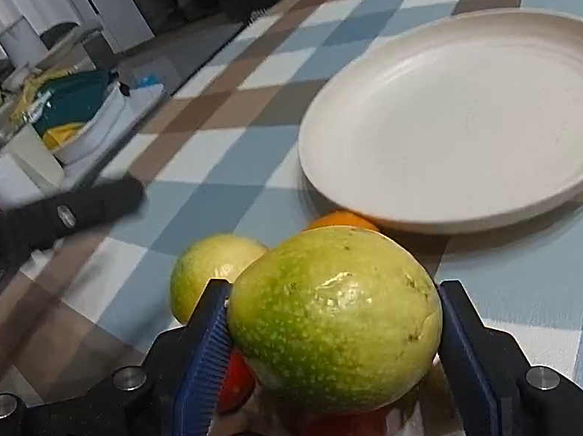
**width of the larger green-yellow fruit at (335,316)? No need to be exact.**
5 cm

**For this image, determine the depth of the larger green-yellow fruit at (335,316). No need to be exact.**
9 cm

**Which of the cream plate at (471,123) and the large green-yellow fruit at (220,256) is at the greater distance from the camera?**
the cream plate

